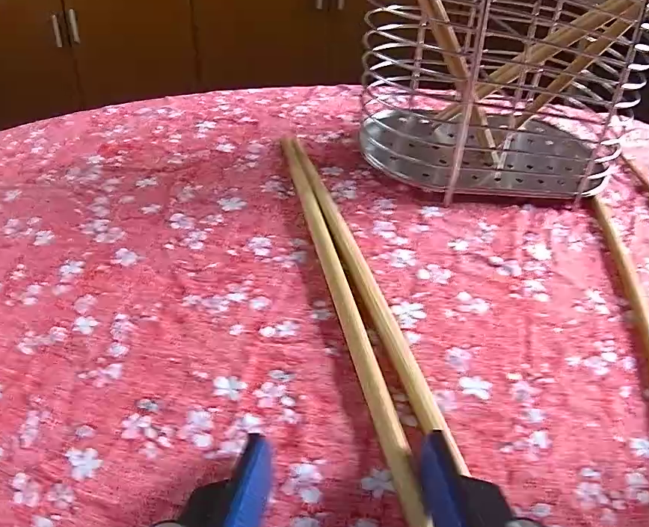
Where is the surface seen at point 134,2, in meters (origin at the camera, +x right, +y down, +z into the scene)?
(-0.527, -0.745, 1.063)

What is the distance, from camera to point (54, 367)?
14.3cm

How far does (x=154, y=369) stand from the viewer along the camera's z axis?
14.4 cm

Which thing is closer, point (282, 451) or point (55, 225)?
point (282, 451)

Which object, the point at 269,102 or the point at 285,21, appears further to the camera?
the point at 285,21

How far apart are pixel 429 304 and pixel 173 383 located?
9.5cm

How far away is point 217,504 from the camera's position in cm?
8.2

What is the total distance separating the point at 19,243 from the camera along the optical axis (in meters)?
0.195

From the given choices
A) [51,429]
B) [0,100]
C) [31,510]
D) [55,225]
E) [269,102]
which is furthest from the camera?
[0,100]

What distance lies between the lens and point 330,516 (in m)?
0.110

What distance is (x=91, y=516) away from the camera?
4.14 inches

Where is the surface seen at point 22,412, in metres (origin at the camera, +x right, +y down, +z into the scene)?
(-0.106, 0.047, 0.129)

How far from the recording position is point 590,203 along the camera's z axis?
0.225 m

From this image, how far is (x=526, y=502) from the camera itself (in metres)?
0.110

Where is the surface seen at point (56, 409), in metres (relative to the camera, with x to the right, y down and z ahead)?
(-0.091, 0.045, 0.130)

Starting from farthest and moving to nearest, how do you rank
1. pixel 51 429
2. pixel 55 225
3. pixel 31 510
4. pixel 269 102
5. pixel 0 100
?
pixel 0 100 → pixel 269 102 → pixel 55 225 → pixel 51 429 → pixel 31 510

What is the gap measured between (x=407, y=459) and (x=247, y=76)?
1.340 m

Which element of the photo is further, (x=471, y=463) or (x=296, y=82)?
(x=296, y=82)

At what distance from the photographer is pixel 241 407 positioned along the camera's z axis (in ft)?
0.441

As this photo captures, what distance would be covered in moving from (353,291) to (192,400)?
7.0 cm

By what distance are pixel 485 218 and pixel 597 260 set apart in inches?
2.26

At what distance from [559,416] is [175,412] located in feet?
0.408

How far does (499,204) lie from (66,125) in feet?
0.963
